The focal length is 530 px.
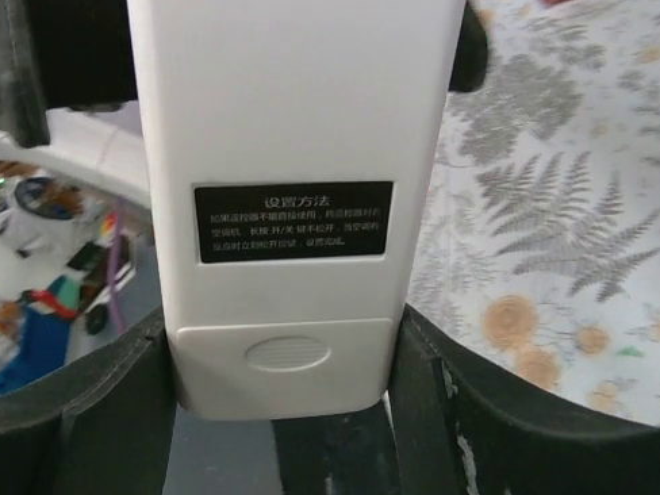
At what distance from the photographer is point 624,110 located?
0.398m

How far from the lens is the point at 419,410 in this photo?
0.347ft

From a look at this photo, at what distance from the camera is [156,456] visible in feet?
0.351

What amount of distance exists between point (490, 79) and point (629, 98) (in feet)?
0.437

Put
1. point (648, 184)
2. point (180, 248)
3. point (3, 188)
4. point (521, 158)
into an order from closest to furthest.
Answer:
point (180, 248)
point (648, 184)
point (521, 158)
point (3, 188)

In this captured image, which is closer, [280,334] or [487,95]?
[280,334]

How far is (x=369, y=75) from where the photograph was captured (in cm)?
8.9

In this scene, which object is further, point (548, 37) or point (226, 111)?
point (548, 37)

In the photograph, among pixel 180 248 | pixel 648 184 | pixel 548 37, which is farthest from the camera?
pixel 548 37

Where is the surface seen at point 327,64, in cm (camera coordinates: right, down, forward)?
(0.0, -3.0, 8.7)

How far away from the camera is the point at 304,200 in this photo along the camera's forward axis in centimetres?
10.0

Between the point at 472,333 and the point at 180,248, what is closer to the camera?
the point at 180,248

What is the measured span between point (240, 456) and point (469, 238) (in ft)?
0.970

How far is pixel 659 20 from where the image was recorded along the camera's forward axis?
0.411 m

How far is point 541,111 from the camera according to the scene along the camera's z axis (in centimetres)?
44.7

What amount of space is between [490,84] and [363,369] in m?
0.437

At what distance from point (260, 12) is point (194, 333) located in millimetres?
66

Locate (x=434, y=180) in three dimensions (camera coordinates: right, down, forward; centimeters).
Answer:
(9.5, -6.1, 49.5)

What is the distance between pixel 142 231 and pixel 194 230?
32.80 inches

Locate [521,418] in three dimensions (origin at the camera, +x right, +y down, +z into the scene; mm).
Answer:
(24, 22, 70)

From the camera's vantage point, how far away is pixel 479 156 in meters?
0.471

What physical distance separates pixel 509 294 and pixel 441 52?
1.091 feet

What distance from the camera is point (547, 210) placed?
0.405 metres
